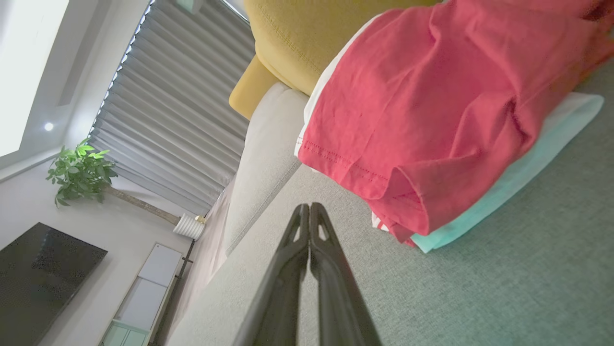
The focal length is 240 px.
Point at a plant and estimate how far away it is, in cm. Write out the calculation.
Position in the image: (79, 171)
Opposite edges: (72, 149), (90, 199)
Apparent span = sqrt((90 - 72)**2 + (199 - 149)**2) = 53 px
True span ~ 64.6 cm
Depth = focal length * true span / apparent span = 240 * 64.6 / 53 = 292.5 cm
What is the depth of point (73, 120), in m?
3.100
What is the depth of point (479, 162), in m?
0.124
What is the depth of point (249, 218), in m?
0.694
